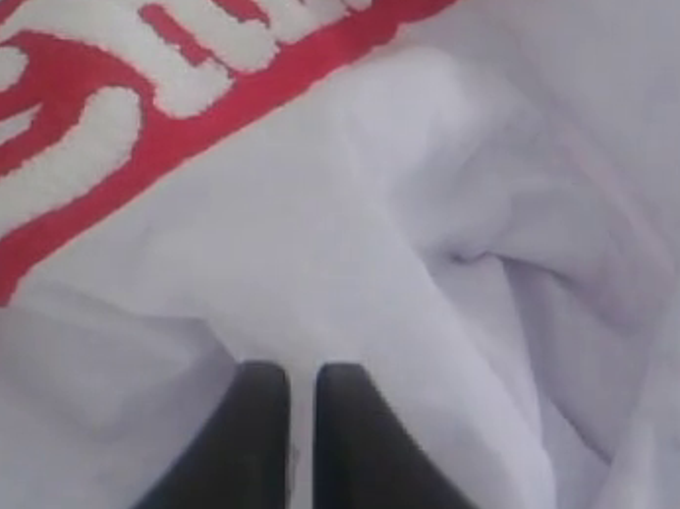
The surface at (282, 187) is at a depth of 21cm.
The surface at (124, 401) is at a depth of 23cm.
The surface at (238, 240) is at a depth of 20cm.
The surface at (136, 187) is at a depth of 21cm.
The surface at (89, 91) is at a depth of 23cm.
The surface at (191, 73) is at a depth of 25cm.
